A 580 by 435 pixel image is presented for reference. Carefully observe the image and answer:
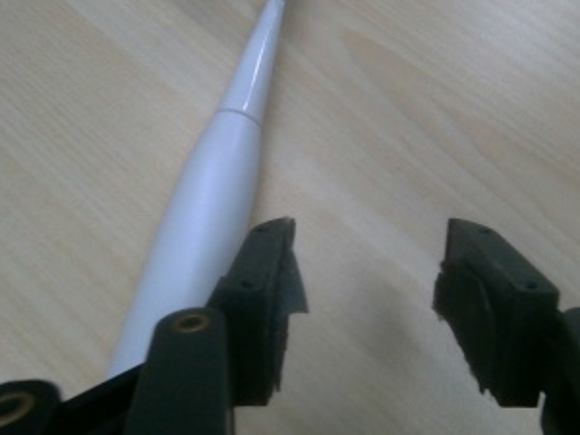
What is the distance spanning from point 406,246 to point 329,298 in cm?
3.3

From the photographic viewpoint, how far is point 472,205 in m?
0.148

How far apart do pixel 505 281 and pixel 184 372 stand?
5.4 centimetres

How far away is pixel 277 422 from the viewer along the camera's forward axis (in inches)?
4.94

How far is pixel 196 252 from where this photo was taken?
12.5cm

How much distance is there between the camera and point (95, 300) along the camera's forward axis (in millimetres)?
138

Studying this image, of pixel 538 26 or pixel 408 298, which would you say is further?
pixel 538 26

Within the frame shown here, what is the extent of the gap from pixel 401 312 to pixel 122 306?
0.089 meters

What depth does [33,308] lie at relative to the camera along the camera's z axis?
0.451ft

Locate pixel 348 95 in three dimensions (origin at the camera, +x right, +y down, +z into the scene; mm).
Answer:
(23, -47, 163)

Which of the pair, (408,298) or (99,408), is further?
(408,298)

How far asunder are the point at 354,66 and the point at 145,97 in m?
0.081

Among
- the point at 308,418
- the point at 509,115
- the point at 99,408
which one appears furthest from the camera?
the point at 509,115

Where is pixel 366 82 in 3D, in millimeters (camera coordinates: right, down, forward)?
(31, -54, 165)

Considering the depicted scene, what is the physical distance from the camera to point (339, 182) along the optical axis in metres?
0.151

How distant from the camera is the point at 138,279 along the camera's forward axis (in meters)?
0.140

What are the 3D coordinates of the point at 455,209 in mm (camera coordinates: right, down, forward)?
(60, -3, 147)

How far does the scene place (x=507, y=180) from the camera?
15.1 centimetres

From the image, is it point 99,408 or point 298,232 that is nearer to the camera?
point 99,408

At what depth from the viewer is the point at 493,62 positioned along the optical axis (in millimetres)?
168

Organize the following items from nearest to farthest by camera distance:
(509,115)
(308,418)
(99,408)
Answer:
(99,408) → (308,418) → (509,115)

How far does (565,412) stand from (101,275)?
13.1cm

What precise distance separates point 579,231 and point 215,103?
143 millimetres
